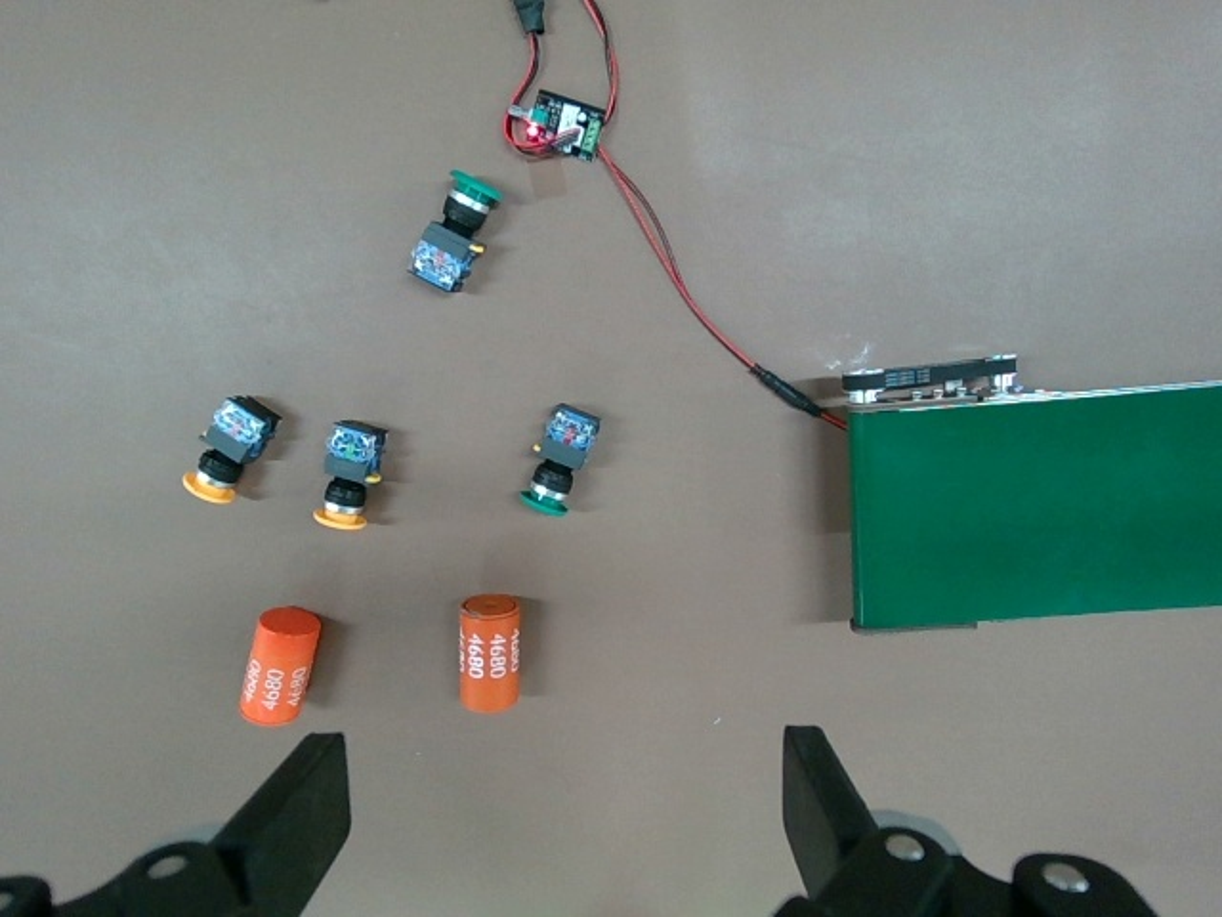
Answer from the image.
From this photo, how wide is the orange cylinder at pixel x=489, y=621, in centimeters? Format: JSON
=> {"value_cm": 4.3}
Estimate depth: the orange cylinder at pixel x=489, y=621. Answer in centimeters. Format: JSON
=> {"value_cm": 54.8}
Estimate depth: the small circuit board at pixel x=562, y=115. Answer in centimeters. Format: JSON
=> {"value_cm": 50.7}
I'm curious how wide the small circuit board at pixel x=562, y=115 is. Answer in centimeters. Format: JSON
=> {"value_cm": 3.4}
